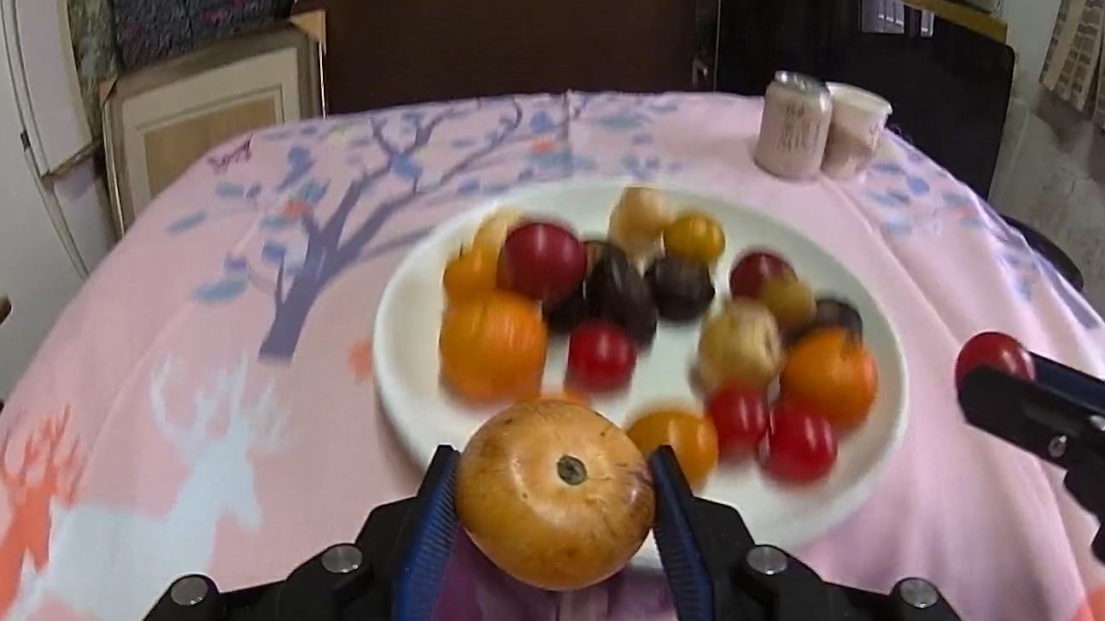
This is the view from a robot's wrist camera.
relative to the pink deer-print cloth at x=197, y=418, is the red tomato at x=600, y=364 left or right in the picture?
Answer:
right
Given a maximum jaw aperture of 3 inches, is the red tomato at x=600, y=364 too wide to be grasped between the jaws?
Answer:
no
